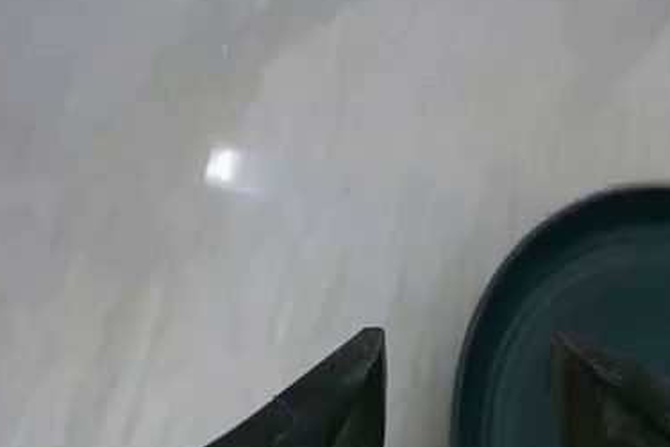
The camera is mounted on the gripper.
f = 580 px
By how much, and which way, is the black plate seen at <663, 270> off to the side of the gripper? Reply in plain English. Measured sideways from the fingers, the position of the black plate seen at <663, 270> is 8.9 centimeters to the right.
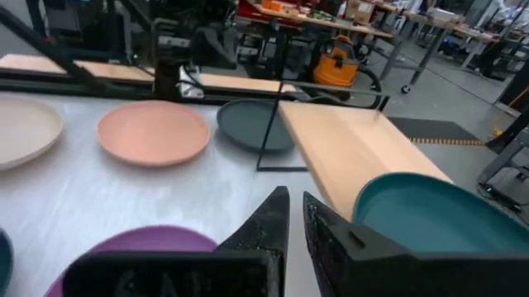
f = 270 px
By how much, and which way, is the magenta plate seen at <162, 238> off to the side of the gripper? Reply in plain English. Measured sideways from the fingers, the position of the magenta plate seen at <162, 238> is 13.8 centimeters to the left.
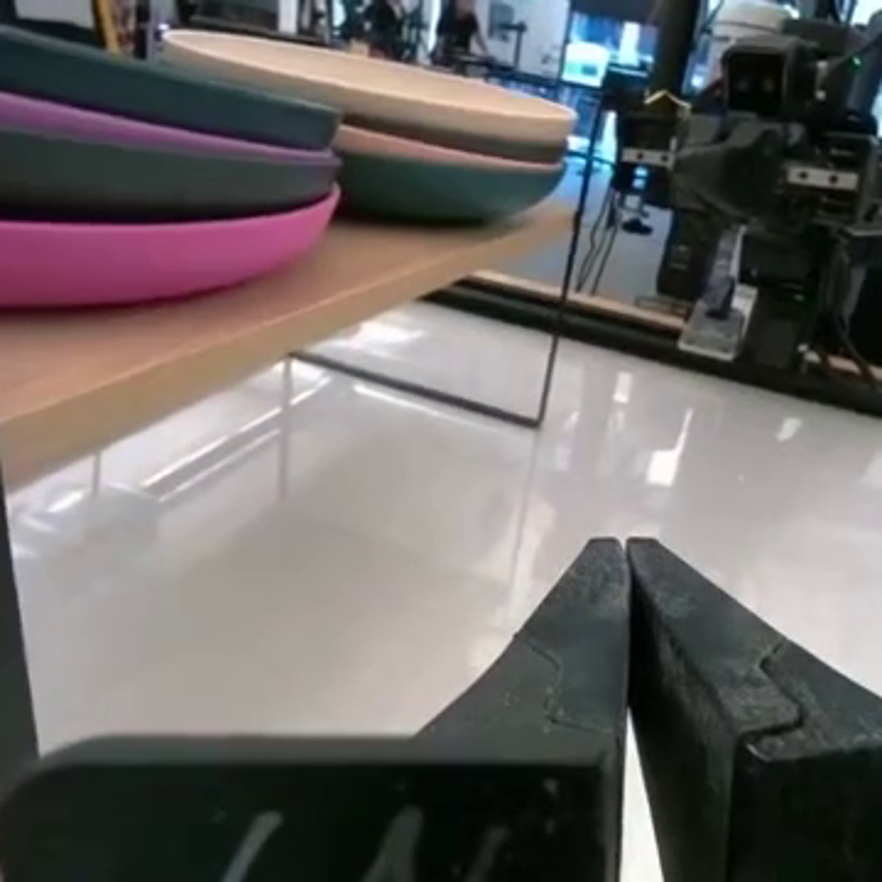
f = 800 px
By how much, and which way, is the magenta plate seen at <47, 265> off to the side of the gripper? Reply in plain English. Measured sideways from the fingers, the position of the magenta plate seen at <47, 265> is 12.3 centimeters to the left.
